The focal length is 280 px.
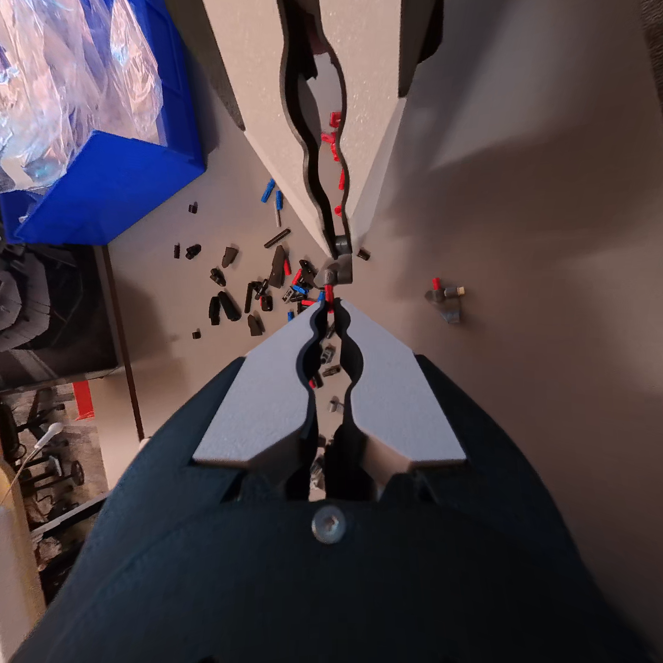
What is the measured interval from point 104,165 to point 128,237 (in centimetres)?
17.2

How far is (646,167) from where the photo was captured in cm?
14.0

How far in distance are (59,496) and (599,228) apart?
4.627 meters

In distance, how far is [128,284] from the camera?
414 millimetres

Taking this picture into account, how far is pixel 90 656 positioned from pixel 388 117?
0.473 ft

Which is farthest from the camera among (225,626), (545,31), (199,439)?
(545,31)

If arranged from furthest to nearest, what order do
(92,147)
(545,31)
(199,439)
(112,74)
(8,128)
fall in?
(8,128), (112,74), (92,147), (545,31), (199,439)

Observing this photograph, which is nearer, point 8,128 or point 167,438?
point 167,438

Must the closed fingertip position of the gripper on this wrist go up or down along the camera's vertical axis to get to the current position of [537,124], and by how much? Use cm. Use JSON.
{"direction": "up", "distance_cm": 10.3}

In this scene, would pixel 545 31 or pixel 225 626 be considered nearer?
pixel 225 626

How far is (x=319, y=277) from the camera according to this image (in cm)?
15.4

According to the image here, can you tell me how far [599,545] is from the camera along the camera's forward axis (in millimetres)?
162

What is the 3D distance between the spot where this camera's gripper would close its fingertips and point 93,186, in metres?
0.303

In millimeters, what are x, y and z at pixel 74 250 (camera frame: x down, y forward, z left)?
(-127, 438, 406)

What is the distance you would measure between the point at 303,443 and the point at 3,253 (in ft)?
1.778

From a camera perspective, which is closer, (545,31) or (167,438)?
(167,438)

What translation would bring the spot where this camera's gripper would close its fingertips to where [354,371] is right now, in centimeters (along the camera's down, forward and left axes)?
(3.0, -4.7, -0.8)

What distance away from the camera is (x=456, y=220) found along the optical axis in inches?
7.29

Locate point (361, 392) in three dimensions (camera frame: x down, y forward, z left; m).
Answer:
(0.018, 0.081, -0.009)

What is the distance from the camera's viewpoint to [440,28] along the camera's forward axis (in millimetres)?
108

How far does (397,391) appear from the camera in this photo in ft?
0.266

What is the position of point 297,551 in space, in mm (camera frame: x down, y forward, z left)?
(36, 46, 6)

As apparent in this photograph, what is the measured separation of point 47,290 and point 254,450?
0.524 meters

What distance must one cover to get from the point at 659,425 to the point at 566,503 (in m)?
0.067

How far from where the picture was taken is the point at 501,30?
164 mm

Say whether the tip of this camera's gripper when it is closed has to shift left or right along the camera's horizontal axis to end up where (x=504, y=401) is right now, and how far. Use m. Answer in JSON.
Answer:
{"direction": "right", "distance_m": 0.112}

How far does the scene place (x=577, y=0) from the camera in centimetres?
14.6
